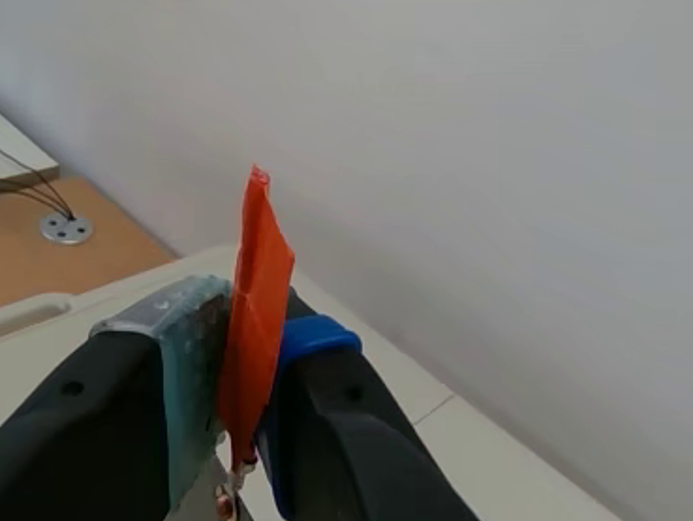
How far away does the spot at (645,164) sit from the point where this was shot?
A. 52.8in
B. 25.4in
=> B
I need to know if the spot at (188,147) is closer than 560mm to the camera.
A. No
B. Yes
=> A
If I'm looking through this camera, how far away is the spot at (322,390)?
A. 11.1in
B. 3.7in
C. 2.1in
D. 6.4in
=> B
